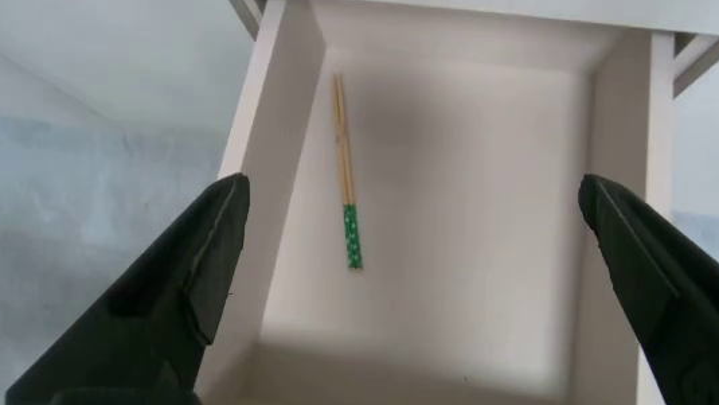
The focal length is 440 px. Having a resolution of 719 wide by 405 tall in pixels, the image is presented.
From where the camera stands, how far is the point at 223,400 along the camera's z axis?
1.377ft

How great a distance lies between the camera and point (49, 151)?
1006 mm

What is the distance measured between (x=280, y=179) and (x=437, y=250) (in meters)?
0.187

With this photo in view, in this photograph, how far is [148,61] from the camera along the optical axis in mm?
491

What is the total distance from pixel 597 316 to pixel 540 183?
0.153m

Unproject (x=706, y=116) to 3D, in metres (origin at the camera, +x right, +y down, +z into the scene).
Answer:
(0.321, -0.080, 0.385)

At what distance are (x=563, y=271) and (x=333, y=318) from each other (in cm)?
24.7

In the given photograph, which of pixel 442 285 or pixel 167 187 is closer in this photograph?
pixel 442 285

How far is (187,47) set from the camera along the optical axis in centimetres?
44.4

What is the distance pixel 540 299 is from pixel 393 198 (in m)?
0.191

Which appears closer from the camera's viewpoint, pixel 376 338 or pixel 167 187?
pixel 376 338

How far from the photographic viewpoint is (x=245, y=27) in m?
0.388

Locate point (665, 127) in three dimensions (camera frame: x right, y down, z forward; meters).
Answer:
(0.237, -0.058, 0.324)

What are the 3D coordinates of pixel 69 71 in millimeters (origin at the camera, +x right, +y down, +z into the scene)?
(-364, -164, 569)

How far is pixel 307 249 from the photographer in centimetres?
50.0

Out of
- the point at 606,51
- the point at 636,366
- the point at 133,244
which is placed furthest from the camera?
the point at 133,244

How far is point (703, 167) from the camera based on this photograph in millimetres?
484

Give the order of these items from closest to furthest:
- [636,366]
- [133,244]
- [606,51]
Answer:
[636,366]
[606,51]
[133,244]

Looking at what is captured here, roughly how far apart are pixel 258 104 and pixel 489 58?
25.7cm

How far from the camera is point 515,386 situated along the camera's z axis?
1.398ft

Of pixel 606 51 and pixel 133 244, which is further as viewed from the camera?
pixel 133 244

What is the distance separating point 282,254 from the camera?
501mm

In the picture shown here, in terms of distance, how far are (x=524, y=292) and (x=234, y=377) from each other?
0.995 ft
